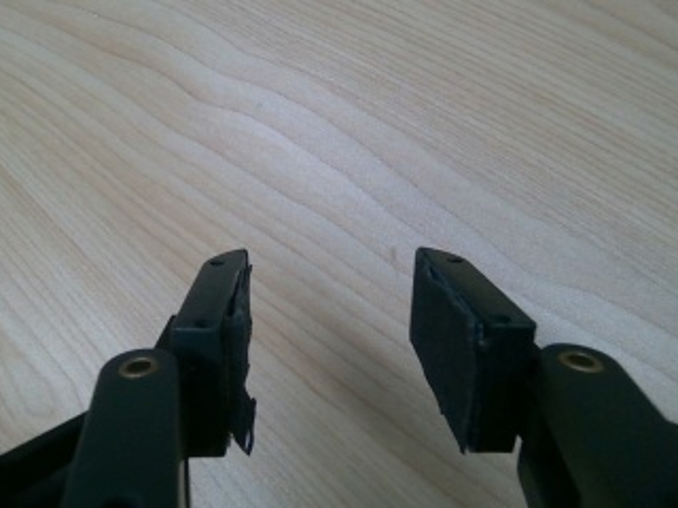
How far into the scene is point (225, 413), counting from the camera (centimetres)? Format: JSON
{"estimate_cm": 7.2}
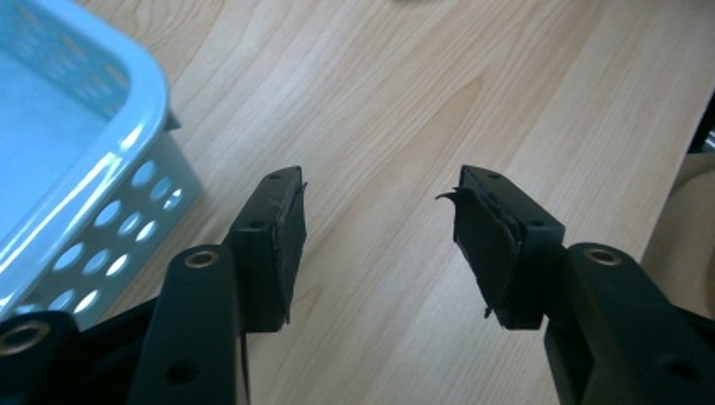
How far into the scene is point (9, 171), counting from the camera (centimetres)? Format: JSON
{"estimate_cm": 15.4}
